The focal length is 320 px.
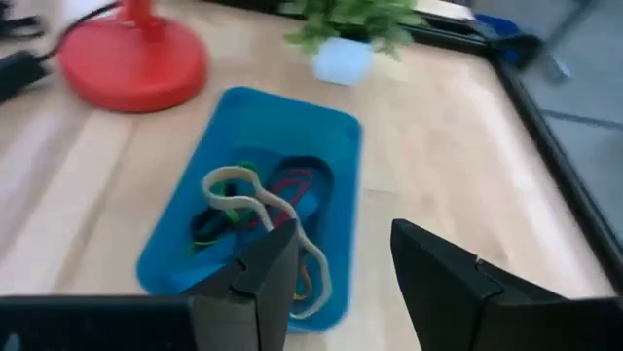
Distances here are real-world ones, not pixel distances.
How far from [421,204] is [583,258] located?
184 mm

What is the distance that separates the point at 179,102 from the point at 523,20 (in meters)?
3.29

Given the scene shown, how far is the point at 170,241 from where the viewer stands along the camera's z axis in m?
0.21

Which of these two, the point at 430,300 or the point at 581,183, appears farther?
the point at 581,183

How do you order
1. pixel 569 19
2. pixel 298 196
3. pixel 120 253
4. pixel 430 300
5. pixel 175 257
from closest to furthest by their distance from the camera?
1. pixel 430 300
2. pixel 175 257
3. pixel 120 253
4. pixel 298 196
5. pixel 569 19

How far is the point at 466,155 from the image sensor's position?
1.283 feet

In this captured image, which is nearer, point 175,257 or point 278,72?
point 175,257

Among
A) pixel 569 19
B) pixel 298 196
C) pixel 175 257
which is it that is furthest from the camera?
pixel 569 19

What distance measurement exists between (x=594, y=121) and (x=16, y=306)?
113.12 inches

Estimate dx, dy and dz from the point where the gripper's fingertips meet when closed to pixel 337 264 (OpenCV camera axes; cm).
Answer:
(0.7, 4.5, 12.2)

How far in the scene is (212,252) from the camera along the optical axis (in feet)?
0.82

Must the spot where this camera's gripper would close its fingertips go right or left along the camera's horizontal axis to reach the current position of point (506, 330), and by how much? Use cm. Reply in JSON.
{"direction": "right", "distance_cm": 2.2}

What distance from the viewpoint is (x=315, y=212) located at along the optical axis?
0.954 feet

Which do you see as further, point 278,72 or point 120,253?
point 278,72

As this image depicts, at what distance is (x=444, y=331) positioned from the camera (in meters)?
0.07

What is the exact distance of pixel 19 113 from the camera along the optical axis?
29.7 centimetres

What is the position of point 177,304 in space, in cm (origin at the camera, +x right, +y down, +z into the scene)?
(-1.5, 1.4, 3.5)

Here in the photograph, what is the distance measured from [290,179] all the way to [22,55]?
11.02 inches

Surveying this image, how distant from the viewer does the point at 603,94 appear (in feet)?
7.72

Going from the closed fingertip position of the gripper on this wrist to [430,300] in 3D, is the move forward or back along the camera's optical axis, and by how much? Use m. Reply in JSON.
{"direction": "back", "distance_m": 0.032}

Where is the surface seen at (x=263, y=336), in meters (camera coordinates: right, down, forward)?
(-0.010, 0.032, 0.064)

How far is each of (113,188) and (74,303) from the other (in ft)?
0.92

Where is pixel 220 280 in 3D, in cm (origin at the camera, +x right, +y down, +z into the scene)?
(-1.9, 2.1, 6.4)

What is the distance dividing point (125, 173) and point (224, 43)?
0.23 m

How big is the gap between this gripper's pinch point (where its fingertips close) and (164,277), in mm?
138

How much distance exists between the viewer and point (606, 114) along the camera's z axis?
86.57 inches

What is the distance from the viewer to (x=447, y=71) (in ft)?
1.63
